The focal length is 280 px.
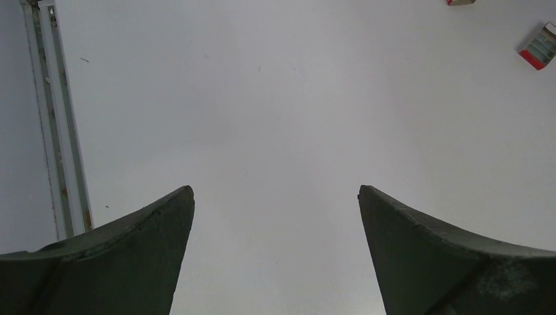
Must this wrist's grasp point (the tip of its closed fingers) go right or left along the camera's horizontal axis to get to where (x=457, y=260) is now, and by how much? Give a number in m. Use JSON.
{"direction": "right", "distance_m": 0.045}

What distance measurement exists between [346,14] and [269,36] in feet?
0.388

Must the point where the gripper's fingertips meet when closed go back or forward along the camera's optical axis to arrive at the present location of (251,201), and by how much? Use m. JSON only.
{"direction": "forward", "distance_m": 0.191}

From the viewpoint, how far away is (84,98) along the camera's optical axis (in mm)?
357

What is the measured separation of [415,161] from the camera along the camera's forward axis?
0.363m

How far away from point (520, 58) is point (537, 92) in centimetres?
5.5

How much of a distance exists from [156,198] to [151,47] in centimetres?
20.3

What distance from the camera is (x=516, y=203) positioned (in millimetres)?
358

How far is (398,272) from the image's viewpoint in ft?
0.332

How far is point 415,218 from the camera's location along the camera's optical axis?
9.6 cm

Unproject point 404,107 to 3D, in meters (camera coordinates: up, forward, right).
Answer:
(0.070, 0.378, 0.167)

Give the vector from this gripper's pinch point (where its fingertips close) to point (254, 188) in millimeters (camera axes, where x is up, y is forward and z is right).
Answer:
(-17, 195, -30)

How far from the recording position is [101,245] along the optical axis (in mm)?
75

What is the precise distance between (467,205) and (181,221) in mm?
362

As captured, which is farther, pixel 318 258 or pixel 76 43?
pixel 76 43

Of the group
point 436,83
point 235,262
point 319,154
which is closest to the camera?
point 235,262

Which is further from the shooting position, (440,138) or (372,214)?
(440,138)

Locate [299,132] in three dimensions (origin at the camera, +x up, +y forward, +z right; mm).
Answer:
(36, 363, 24)

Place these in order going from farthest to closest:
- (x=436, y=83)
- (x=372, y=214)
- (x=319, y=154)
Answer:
(x=436, y=83) > (x=319, y=154) > (x=372, y=214)

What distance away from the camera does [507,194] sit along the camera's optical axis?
360mm

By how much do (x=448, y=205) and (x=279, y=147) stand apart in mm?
225

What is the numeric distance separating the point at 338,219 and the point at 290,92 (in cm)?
17.3

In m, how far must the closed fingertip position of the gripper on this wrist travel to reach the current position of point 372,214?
0.049

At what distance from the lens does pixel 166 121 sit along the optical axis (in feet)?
1.169

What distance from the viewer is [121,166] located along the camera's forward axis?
341 mm

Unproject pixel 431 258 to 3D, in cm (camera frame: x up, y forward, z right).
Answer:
(-2.8, 8.0, 4.3)

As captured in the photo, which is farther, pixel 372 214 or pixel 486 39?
pixel 486 39
